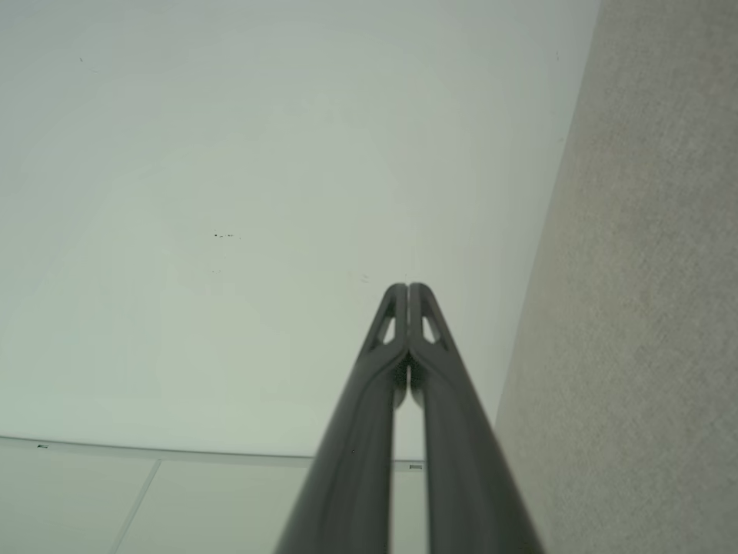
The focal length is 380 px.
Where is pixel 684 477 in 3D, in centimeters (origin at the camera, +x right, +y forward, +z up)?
(16.0, 17.1, -10.3)

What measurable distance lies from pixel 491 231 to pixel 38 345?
1.069 metres

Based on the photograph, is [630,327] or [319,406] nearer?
[630,327]

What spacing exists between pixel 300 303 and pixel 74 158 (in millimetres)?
442

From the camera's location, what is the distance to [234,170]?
2.023ft

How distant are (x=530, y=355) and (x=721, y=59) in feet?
1.079

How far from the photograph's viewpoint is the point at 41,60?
1.797 ft

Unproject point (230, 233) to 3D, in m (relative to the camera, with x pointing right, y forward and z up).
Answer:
(-0.246, 0.691, 0.078)

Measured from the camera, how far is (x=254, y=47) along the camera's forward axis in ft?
1.655

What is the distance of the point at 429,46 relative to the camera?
0.469m

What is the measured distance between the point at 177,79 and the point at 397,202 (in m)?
0.359

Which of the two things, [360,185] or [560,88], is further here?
[360,185]

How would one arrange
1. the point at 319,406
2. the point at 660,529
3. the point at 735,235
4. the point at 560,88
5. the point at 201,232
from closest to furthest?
the point at 735,235 < the point at 660,529 < the point at 560,88 < the point at 201,232 < the point at 319,406

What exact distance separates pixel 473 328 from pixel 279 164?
1.562 ft

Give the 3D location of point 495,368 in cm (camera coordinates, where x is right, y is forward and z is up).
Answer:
(27.8, 80.2, -20.2)

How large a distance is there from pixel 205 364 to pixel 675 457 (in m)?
0.919

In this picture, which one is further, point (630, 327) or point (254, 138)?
point (254, 138)

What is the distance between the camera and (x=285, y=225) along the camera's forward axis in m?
0.666

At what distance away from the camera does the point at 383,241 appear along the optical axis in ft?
2.153

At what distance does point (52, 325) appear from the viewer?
0.897 metres

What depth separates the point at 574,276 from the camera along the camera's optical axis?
11.89 inches

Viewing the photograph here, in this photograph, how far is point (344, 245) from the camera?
0.672m

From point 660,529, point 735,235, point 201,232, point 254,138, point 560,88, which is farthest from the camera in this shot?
point 201,232
